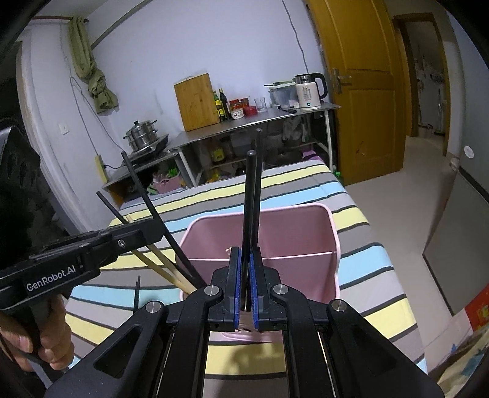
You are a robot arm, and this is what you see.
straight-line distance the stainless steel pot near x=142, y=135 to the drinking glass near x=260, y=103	94.4 cm
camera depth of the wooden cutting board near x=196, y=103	133.0 cm
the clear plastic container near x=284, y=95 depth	118.8 cm
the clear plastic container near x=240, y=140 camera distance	145.7 cm
